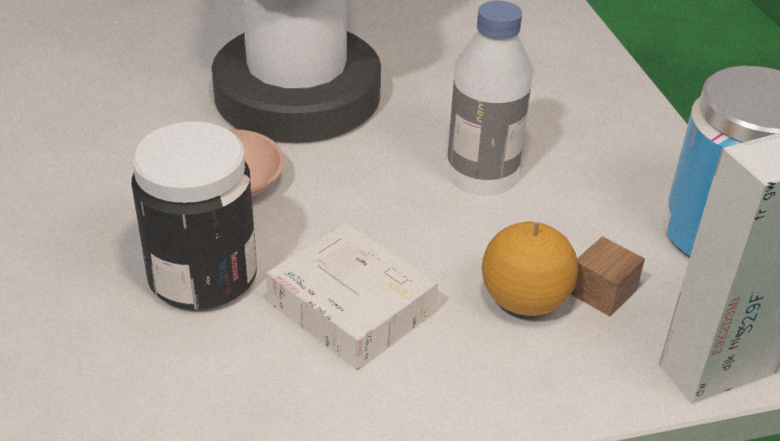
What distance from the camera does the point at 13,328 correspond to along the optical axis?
65.1 cm

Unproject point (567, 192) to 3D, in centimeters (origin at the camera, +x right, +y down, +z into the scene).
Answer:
(13.3, -2.1, 77.5)

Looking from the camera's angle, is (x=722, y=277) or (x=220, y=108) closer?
(x=722, y=277)

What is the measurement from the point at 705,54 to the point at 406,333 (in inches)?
69.90

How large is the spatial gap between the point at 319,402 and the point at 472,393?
0.302 ft

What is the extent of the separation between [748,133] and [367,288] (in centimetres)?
25.7

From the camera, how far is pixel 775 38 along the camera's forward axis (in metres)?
2.304

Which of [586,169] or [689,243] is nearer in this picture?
[689,243]

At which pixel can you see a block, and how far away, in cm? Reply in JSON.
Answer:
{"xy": [607, 276], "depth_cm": 66.2}

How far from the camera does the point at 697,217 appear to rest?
69.5 cm

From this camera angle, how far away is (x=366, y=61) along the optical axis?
2.768 feet

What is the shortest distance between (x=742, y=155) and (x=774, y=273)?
79 mm

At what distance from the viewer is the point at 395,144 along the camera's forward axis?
81.5 centimetres

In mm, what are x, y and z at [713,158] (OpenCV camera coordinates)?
(209, -40, 664)

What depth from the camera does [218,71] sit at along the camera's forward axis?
0.825 meters

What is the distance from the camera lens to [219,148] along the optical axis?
62.8 cm

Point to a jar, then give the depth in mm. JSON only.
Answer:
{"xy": [194, 214], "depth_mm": 611}

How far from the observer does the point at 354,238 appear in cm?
68.5
